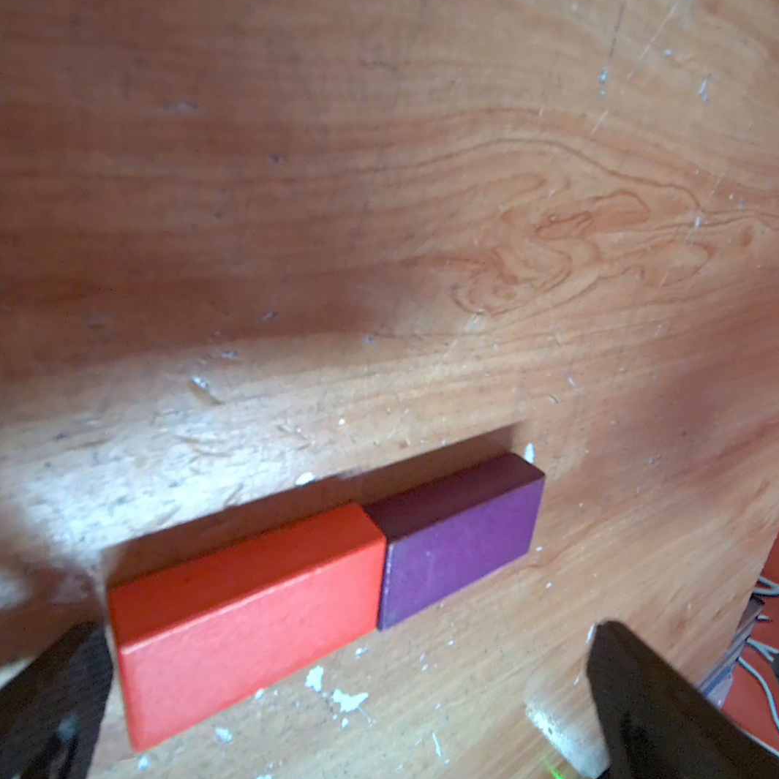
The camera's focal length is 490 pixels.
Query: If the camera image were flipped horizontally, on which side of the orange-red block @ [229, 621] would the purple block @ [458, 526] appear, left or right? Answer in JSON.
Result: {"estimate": "left"}
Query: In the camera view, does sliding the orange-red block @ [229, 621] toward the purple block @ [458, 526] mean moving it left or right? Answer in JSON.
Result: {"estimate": "right"}
